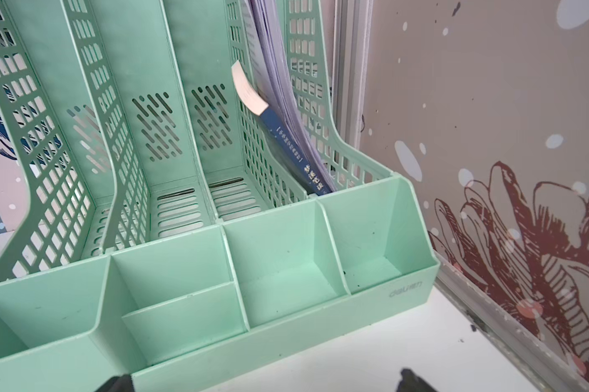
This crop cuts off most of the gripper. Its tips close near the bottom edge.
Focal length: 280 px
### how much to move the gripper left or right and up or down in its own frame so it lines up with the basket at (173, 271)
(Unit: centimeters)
The gripper should go 7.0 cm left and 3.6 cm down.

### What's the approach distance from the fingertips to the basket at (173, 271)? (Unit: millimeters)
The basket at (173, 271): 119 mm.

